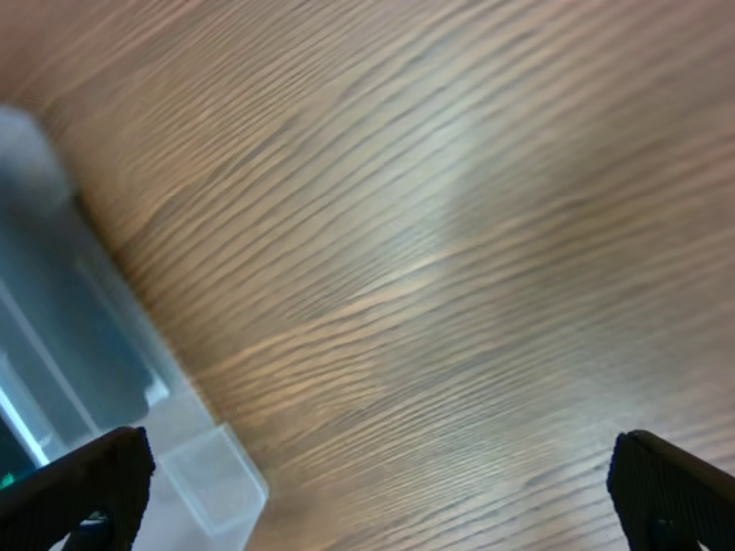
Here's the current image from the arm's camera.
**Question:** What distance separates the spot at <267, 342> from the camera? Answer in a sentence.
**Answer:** The distance between the lens and the spot at <267, 342> is 35.8 cm.

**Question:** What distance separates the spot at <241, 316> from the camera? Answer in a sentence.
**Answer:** The distance between the lens and the spot at <241, 316> is 35.8 cm.

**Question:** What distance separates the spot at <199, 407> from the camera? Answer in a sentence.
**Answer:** The distance between the lens and the spot at <199, 407> is 38.3 cm.

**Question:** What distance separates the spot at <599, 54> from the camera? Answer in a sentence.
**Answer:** The distance between the lens and the spot at <599, 54> is 26.4 cm.

